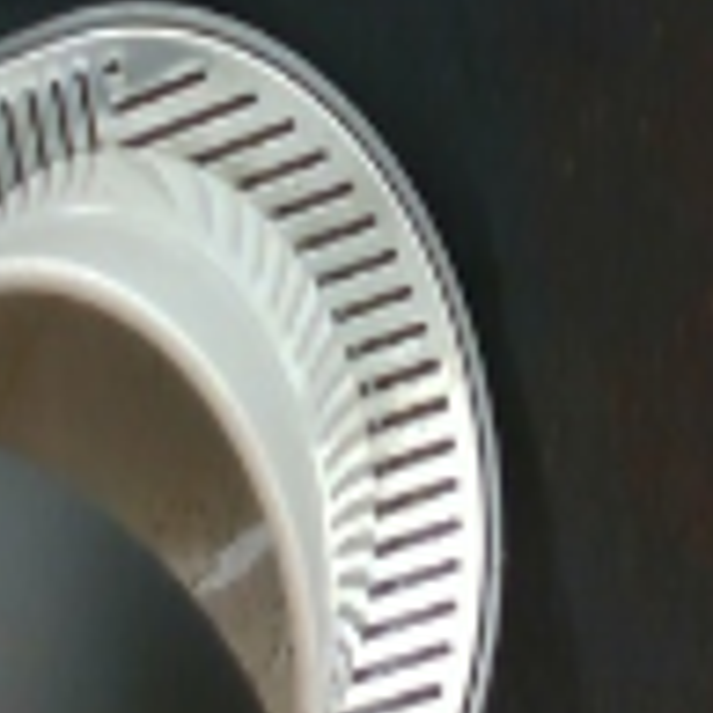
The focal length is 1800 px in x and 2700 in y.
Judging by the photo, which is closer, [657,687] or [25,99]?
[25,99]

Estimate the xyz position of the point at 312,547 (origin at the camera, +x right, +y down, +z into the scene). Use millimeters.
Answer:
(-8, 22, 316)

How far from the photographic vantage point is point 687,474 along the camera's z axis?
40.0 cm

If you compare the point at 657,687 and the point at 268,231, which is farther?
the point at 657,687

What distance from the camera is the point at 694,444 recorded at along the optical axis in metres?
0.40

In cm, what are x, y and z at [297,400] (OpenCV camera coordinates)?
(-1.1, 0.6, 35.2)

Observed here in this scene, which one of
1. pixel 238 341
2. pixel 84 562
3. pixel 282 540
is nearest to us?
pixel 84 562

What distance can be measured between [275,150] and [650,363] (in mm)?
89

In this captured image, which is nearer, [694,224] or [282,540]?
[282,540]

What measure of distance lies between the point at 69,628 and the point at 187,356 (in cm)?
11.6

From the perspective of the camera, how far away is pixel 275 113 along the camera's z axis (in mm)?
373

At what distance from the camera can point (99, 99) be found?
37.6 centimetres

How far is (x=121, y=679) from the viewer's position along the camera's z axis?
0.18m

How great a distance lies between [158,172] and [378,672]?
8.6 centimetres

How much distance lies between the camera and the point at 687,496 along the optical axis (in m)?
0.40

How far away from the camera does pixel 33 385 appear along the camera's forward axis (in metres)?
0.38

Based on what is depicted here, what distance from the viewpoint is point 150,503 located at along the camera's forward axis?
15.26 inches

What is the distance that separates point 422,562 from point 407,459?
1.5cm

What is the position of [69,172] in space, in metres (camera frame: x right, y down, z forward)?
(-0.059, -0.025, 0.369)

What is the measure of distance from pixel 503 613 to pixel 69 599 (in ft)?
0.77

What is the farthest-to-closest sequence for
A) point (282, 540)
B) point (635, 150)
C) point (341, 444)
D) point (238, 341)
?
point (635, 150)
point (341, 444)
point (238, 341)
point (282, 540)

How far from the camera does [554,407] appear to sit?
40.0 centimetres

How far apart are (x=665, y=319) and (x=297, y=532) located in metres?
0.13
